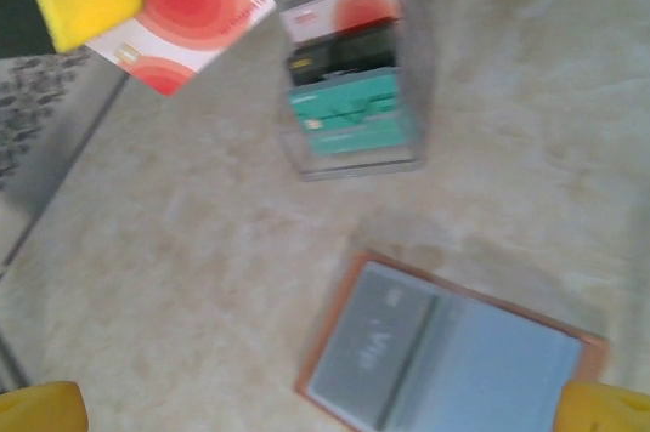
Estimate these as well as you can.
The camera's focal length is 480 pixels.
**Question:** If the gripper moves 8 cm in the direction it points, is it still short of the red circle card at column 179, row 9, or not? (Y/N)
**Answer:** Y

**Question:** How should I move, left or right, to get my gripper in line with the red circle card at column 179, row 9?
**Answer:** My answer: left.

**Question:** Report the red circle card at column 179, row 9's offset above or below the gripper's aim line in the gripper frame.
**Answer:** Shift 6.8 cm up.

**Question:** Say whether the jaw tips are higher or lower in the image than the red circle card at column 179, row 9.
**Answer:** The jaw tips are lower in the image.

